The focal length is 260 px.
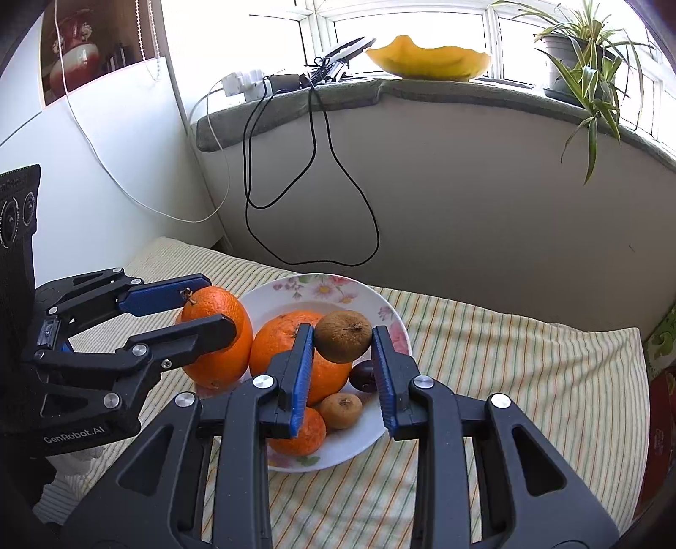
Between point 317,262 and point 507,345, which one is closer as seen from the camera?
point 507,345

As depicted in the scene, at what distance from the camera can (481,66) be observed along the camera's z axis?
0.247 meters

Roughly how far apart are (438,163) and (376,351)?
31.0 cm

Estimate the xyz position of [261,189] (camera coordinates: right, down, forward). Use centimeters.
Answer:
(-15.6, -15.5, 48.8)

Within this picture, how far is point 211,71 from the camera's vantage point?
0.453 metres

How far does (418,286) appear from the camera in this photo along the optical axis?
484 mm

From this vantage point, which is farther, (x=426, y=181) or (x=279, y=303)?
(x=426, y=181)

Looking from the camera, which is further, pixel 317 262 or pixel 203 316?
pixel 317 262

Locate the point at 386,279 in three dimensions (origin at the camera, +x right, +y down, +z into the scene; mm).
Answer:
(93, 25, 509)

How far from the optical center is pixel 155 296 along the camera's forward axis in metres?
0.121

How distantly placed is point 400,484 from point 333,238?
0.426 metres

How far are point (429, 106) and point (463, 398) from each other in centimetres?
33.1

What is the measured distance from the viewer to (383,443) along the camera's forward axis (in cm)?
15.4

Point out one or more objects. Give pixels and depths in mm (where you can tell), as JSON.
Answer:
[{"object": "brown kiwi", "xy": [343, 336], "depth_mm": 109}, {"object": "dark plum", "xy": [363, 376], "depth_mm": 162}, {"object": "striped tablecloth", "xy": [528, 380], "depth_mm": 156}, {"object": "small mandarin", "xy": [302, 435]}, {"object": "floral plate", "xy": [338, 292], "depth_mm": 237}]

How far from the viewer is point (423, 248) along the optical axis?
1.408 ft

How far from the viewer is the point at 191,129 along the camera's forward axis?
1.520ft

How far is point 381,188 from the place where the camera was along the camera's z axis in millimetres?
390

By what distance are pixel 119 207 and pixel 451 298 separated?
27.10 inches
